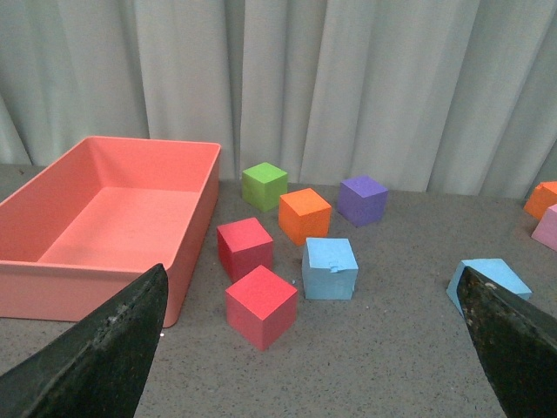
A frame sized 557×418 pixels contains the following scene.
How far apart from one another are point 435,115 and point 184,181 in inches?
19.10

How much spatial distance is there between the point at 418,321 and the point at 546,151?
0.48 m

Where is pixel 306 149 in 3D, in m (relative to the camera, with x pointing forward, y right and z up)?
(0.681, 0.056, 0.127)

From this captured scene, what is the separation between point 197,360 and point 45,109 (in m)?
0.60

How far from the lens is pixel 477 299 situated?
90mm

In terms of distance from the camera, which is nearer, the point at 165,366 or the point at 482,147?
the point at 165,366

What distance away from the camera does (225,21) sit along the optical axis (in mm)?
572

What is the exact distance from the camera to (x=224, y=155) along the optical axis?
2.295 ft

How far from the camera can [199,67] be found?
602 millimetres

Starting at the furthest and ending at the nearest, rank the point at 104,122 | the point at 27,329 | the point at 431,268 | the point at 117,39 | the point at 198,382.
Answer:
1. the point at 104,122
2. the point at 117,39
3. the point at 431,268
4. the point at 27,329
5. the point at 198,382

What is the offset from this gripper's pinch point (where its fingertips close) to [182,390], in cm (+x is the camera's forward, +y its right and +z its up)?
(24.7, -10.7, -16.0)

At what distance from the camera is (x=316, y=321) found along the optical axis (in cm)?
43.1

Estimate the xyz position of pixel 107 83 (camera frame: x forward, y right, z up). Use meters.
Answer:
(0.621, -0.307, 0.236)

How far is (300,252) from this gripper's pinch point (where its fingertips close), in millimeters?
445

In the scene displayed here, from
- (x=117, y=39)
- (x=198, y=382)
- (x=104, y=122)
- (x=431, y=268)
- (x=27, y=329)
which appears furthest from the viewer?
(x=104, y=122)

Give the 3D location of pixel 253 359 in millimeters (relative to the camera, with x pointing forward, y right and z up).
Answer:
(383, -27, -160)

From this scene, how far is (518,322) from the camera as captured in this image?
7.6 centimetres

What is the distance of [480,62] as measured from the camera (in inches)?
23.54

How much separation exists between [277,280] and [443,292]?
0.25 m

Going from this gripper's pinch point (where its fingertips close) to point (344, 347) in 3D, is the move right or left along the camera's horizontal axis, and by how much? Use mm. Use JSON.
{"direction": "right", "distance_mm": 66}

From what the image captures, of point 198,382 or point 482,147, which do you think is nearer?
point 198,382

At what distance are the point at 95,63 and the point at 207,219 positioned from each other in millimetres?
343

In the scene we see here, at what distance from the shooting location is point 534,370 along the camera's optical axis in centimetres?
7.3

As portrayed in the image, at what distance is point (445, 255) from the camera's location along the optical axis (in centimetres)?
55.7

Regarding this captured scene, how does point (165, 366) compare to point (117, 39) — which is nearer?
point (165, 366)

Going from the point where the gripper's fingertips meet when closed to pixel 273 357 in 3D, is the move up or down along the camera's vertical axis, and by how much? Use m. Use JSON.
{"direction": "down", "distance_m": 0.141}

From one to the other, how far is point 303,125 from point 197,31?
24.6cm
